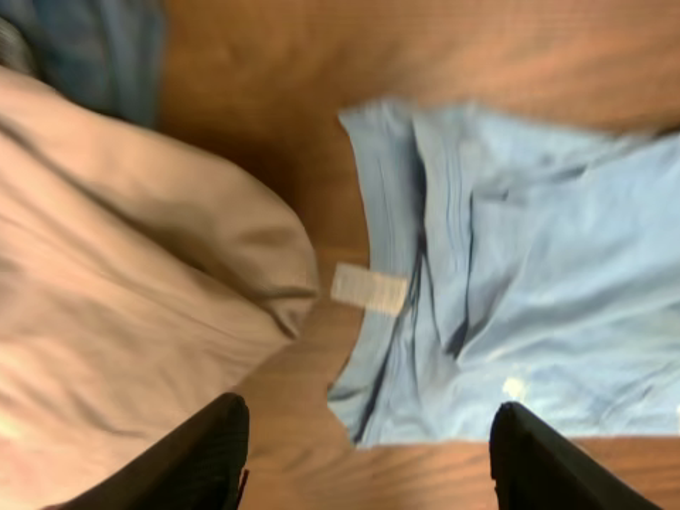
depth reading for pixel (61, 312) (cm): 21.9
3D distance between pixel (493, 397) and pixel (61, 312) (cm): 26.7
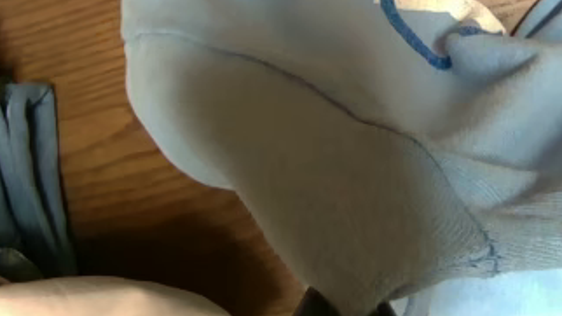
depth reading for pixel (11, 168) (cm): 28.6
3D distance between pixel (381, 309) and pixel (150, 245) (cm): 24.6
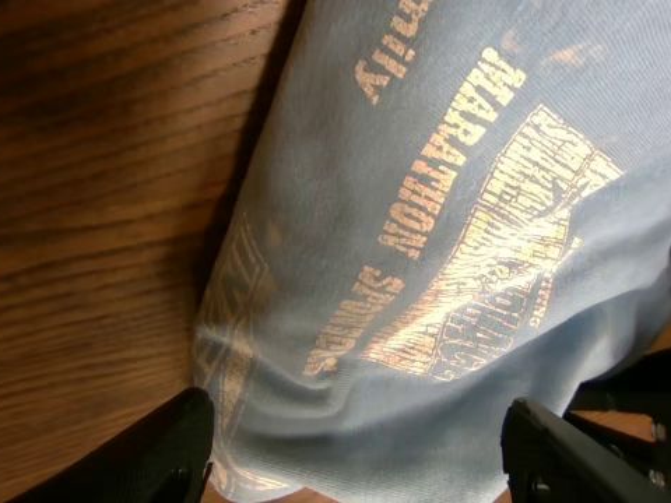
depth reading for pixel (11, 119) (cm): 12.0
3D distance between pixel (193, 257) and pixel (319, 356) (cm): 5.3
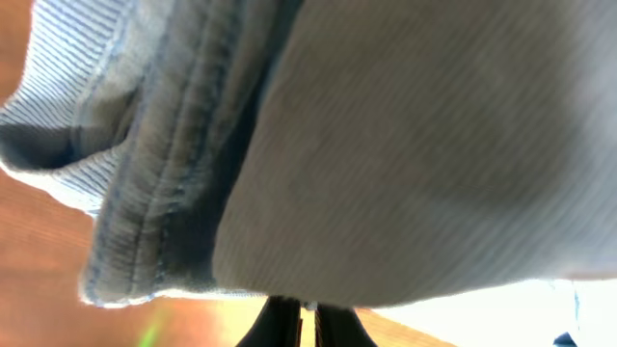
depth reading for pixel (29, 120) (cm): 7.1
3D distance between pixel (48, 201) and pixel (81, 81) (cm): 5.1
